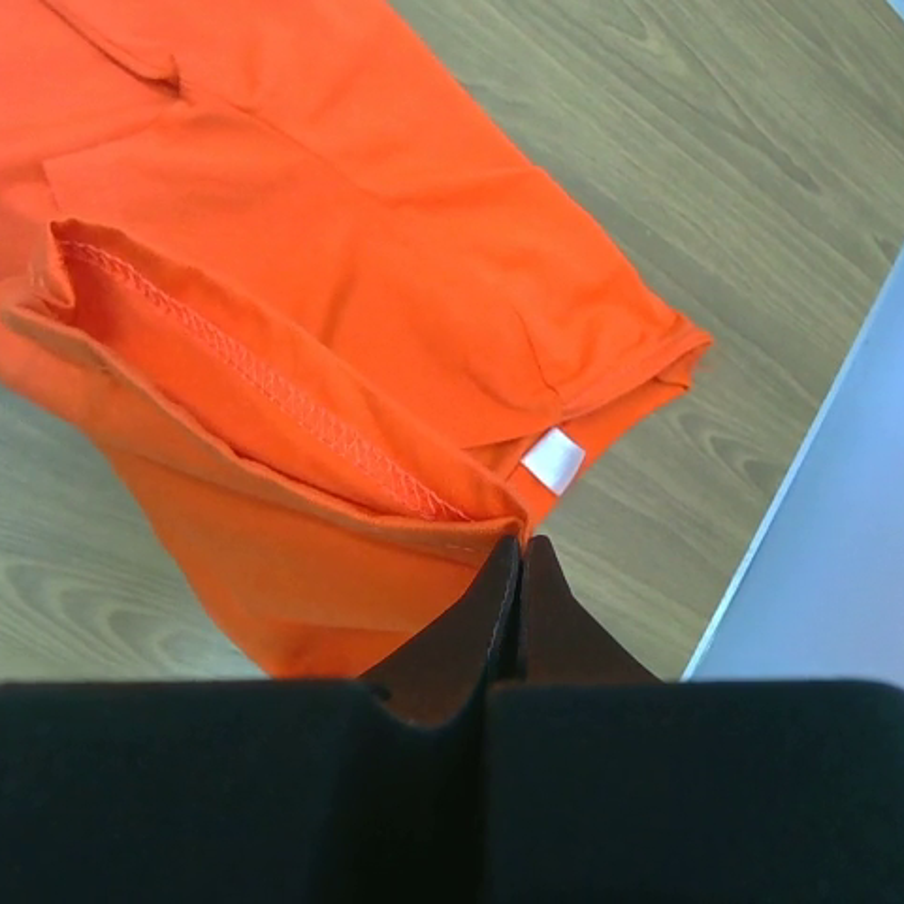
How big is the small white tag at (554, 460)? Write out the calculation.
Physical size ≈ 2.6 cm
Edges: (538, 481), (571, 440)
Apparent size = √((571 - 538)² + (481 - 440)²) = 53 px
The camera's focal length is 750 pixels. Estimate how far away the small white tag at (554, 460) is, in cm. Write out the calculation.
Distance from the camera = focal length · physical size / apparent size = 750 · 2.6 / 53 = 36.8 cm
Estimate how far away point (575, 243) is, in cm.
37.1
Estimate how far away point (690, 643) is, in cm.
42.3
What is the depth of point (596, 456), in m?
0.391
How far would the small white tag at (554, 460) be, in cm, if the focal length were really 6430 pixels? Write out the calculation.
Distance from the camera = focal length · physical size / apparent size = 6430 · 2.6 / 53 = 315.4 cm
